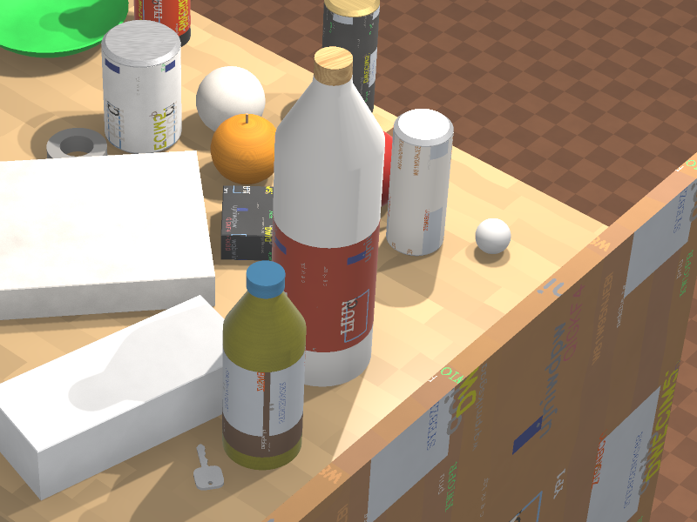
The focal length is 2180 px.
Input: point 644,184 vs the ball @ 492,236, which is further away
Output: point 644,184
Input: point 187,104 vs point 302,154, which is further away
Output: point 187,104
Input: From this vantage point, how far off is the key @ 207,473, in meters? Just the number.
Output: 1.77
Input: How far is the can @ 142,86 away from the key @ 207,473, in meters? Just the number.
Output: 0.43
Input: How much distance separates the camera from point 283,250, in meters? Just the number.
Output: 1.78
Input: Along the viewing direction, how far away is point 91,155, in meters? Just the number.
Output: 2.05
